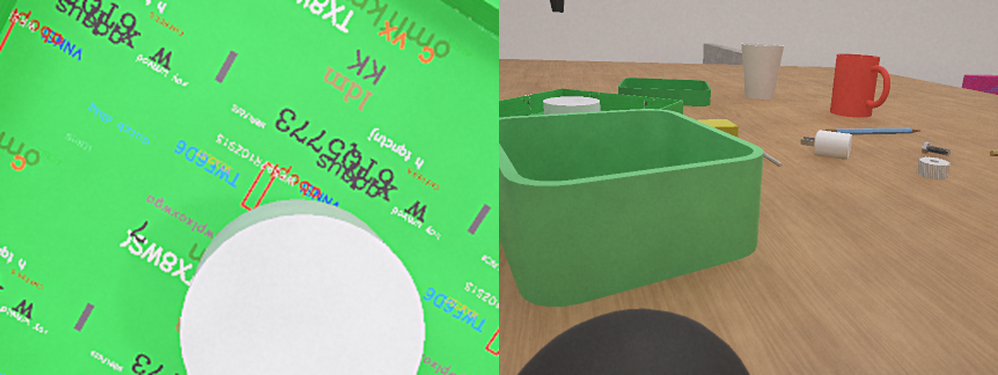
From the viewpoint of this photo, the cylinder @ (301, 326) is 20.1 centimeters away.
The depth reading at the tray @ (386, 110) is 22.7 centimeters.
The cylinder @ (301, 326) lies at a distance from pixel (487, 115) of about 8.0 centimeters.
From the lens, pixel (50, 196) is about 23.0 centimeters away.
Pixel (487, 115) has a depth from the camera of 22.6 centimeters.
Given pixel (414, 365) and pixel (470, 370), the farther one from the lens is pixel (470, 370).
